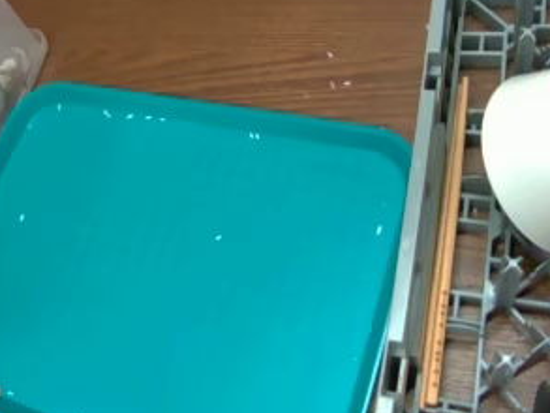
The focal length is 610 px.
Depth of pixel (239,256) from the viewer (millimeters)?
487
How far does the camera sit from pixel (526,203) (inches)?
14
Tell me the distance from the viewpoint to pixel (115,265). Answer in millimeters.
513
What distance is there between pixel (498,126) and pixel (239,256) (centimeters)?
22
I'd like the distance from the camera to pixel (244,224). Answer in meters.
0.50
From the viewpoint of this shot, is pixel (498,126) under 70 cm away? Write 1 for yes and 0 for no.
1
